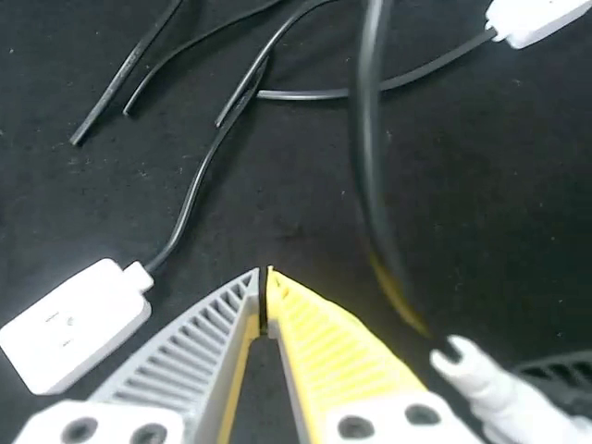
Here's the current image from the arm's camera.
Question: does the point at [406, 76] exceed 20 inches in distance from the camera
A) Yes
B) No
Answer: B

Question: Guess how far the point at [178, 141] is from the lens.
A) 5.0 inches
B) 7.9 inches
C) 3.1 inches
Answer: B

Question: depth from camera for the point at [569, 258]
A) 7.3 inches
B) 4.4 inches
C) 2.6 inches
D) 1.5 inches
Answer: A

